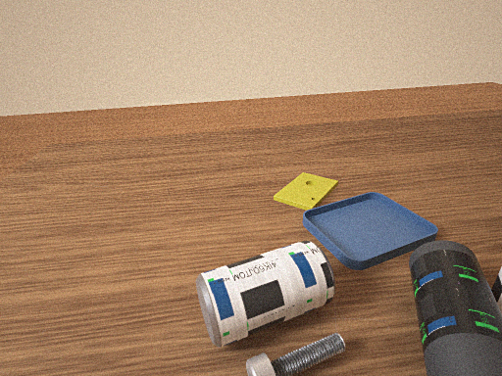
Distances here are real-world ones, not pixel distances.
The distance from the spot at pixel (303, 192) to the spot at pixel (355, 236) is 13 cm.
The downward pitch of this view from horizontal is 28°.
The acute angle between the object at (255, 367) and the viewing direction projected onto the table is 69°.
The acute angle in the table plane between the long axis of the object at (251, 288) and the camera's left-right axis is 23°.
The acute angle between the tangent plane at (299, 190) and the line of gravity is 90°.
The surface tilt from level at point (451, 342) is 39°.
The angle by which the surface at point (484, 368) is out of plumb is 62°.
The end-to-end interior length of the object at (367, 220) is 14 cm.
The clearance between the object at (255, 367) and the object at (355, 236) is 11 cm.
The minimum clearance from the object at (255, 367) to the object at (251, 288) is 2 cm.
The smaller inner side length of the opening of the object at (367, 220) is 12 cm.
